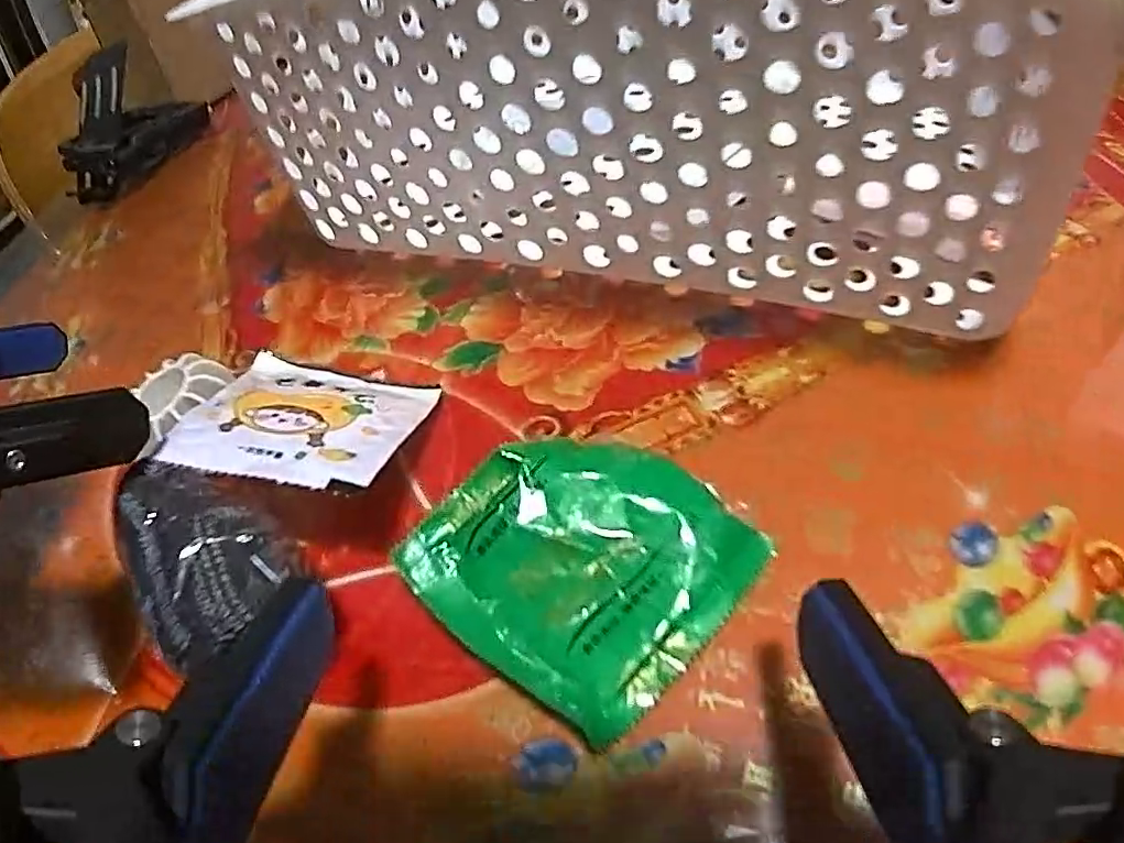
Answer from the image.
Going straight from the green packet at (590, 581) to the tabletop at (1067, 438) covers fifteen centimetres.
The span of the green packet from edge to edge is seven centimetres.
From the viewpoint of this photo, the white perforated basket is sixteen centimetres away.
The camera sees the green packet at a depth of fifteen centimetres.
